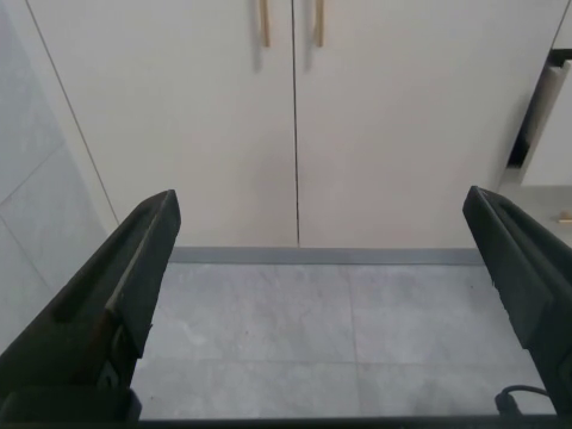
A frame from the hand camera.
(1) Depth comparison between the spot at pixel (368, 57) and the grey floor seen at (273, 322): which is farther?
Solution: The grey floor seen at (273, 322)
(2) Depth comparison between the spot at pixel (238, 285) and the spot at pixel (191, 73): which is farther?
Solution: The spot at pixel (238, 285)
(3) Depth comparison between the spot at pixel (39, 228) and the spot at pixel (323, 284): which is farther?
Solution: The spot at pixel (323, 284)
